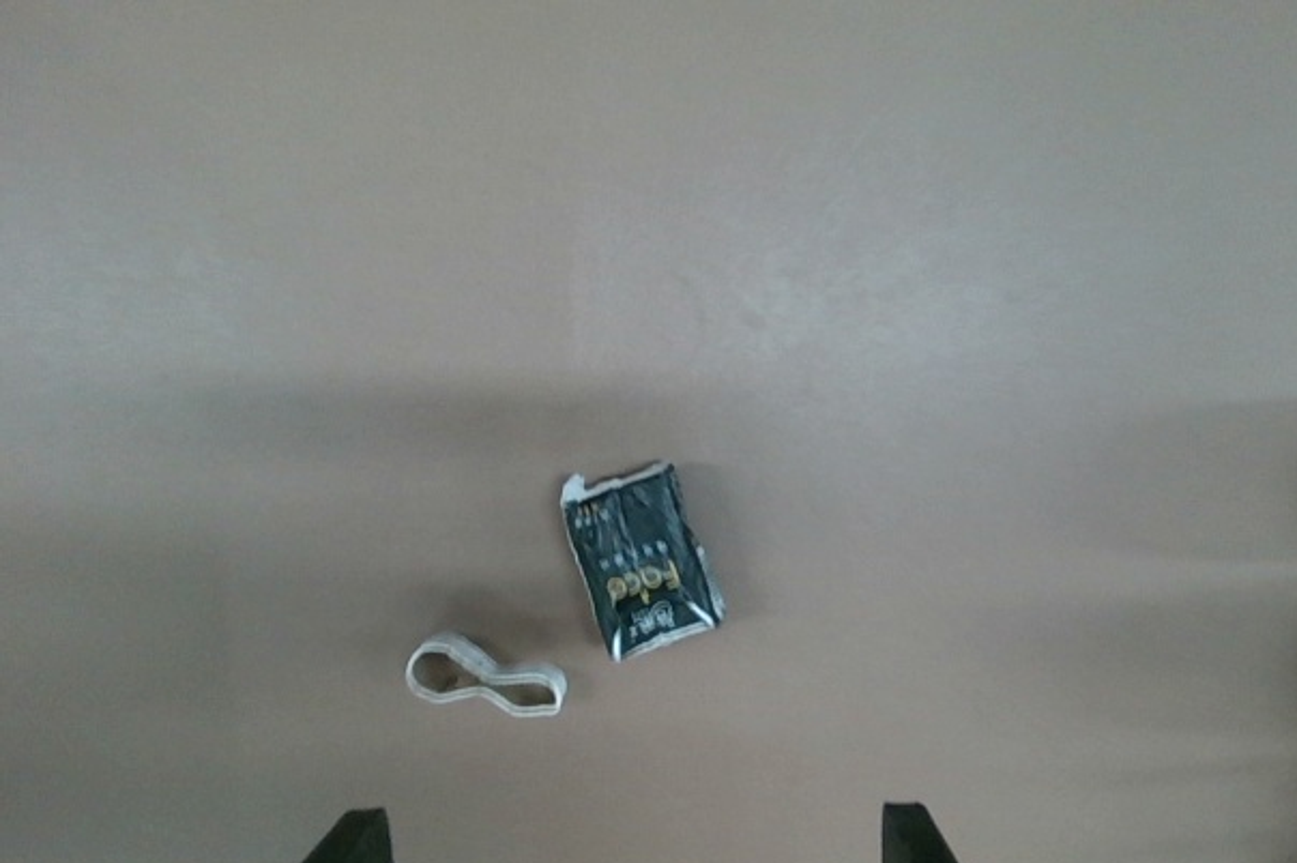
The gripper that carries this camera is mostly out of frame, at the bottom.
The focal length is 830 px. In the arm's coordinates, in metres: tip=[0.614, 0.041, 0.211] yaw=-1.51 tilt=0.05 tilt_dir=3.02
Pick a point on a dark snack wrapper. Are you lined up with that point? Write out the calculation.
Dark snack wrapper: pixel (647, 574)
Spot straight below the gripper: (666, 589)
Error right in the image ≈ -0.008 m
Error up in the image ≈ 0.006 m
Image right, in the arm's axes = (cos(yaw), sin(yaw)) = (cos(-1.51), sin(-1.51)) = (0.061, -0.998)
Image up, in the arm's axes = (-sin(yaw), cos(yaw)) = (0.998, 0.061)
Move = error right * image right + error up * image up = -0.008 * (0.061, -0.998) + 0.006 * (0.998, 0.061) = (0.006, 0.008) m
Goal = tip + move = (0.614, 0.041) + (0.006, 0.008) = (0.620, 0.049) m
Distance to move = sqrt(0.006^2 + 0.008^2) = 0.010 m
Lined up (within 0.02 m)? 0.010 < 0.02, so yes
